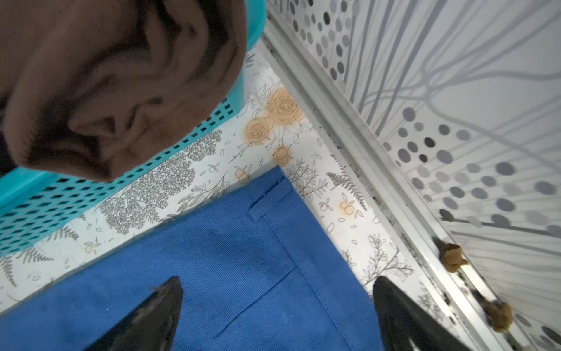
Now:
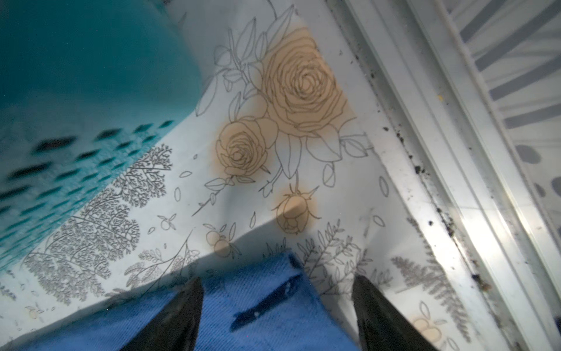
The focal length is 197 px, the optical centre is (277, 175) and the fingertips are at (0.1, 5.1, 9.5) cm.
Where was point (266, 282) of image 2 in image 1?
[268, 179]
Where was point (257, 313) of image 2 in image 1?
[263, 194]
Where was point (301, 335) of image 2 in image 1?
[285, 210]
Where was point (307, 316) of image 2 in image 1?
[289, 194]
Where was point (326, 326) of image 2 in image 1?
[298, 203]
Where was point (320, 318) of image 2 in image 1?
[295, 197]
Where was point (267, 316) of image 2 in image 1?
[268, 194]
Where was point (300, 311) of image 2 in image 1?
[285, 190]
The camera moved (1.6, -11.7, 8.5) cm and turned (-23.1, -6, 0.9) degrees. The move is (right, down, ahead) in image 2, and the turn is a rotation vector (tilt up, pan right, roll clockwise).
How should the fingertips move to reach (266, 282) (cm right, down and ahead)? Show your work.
Match in image 1: (268, 179)
Lens distortion: small
Corrected for the turn = (268, 179) rotated by (23.1, 6, -0.9) degrees = (288, 96)
Shift in y = 96 - 282 = -186 px
Pixels from centre = 96 - 175 = -79 px
Depth = (focal length · move down - pixels from centre · move ahead) / shift = (197 · (-11.7) - (-79) · 8.5) / (-186) = (-2304.9 - (-671.5)) / (-186) = -1633.4 / (-186) = 8.8 cm
Right of the camera ≈ -0.5 cm
Down from the camera ≈ 4.4 cm
Offset = (right, down, depth) - fingertips = (-0.5, 4.4, 8.8) - (0.1, 5.1, 9.5) = (-0.6, -0.7, -0.7) cm
Would the fingertips close on that exact spot? yes
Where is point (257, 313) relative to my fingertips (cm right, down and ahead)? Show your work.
Match in image 1: (263, 194)
Lens distortion: small
Corrected for the turn = (263, 194) rotated by (23.1, 6, -0.9) degrees = (283, 113)
Shift in y = 113 - 313 = -200 px
Pixels from centre = 113 - 175 = -62 px
Depth = (focal length · move down - pixels from centre · move ahead) / shift = (197 · (-11.7) - (-62) · 8.5) / (-200) = (-2304.9 - (-527)) / (-200) = -1777.9 / (-200) = 8.9 cm
Right of the camera ≈ -0.9 cm
Down from the camera ≈ 5.8 cm
Offset = (right, down, depth) - fingertips = (-0.9, 5.8, 8.9) - (0.1, 5.1, 9.5) = (-1.0, 0.7, -0.6) cm
Would the fingertips close on that exact spot? yes
